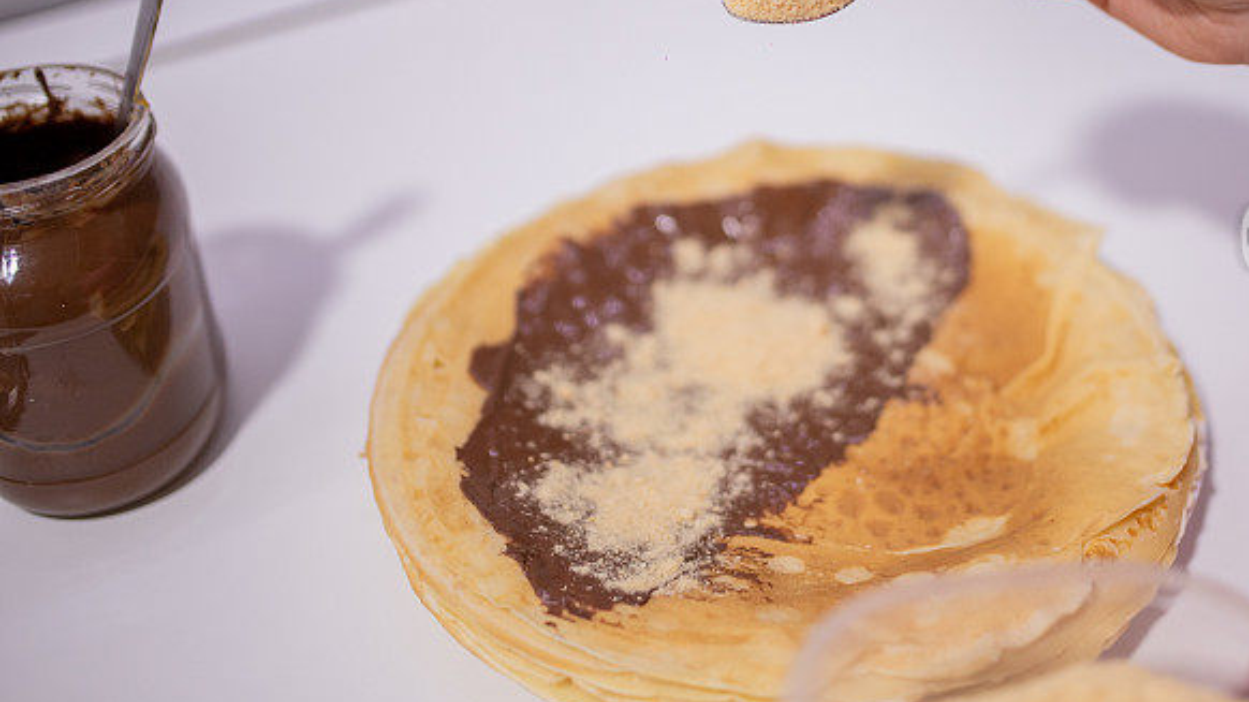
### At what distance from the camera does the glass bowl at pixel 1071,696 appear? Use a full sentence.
The camera's distance to the glass bowl at pixel 1071,696 comes out to 0.379 m.

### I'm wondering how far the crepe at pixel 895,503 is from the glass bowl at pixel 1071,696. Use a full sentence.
The distance from the glass bowl at pixel 1071,696 to the crepe at pixel 895,503 is 0.161 m.

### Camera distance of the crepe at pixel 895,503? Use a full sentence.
The distance from the camera to the crepe at pixel 895,503 is 0.536 m.

